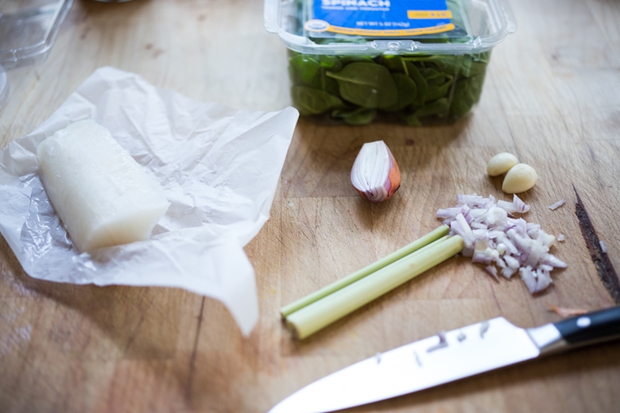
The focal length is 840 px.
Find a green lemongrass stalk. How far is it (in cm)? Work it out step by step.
Location: (370, 287)
Endpoints: (291, 329), (461, 240)
Size in pixels = sqrt((461 - 291)^2 + (329 - 240)^2) = 192 px
True size ≈ 11.6 cm
Depth = focal length * true size / size in pixels = 840 * 11.6 / 192 = 50.8 cm
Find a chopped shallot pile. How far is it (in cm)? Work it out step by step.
Location: (502, 239)
Endpoints: (440, 209), (550, 274)
Size in pixels = sqrt((550 - 440)^2 + (274 - 209)^2) = 128 px
True size ≈ 8.1 cm
Depth = focal length * true size / size in pixels = 840 * 8.1 / 128 = 53.2 cm
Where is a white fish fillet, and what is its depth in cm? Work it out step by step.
Location: (98, 187)
Endpoints: (52, 136), (145, 239)
Size in pixels = sqrt((145 - 52)^2 + (239 - 136)^2) = 139 px
True size ≈ 8.8 cm
Depth = focal length * true size / size in pixels = 840 * 8.8 / 139 = 53.2 cm
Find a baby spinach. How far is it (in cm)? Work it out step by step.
Location: (387, 86)
Endpoints: (292, 86), (481, 86)
Size in pixels = 481 - 292 = 189 px
True size ≈ 13.7 cm
Depth = focal length * true size / size in pixels = 840 * 13.7 / 189 = 60.9 cm
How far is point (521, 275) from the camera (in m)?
0.519
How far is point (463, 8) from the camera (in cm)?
62.0
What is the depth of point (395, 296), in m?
0.511
